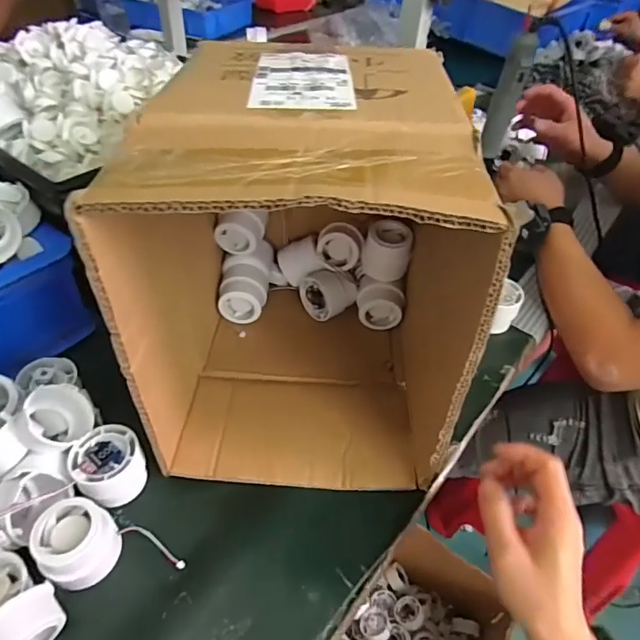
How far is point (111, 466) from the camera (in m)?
0.379
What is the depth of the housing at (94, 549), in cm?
35.5
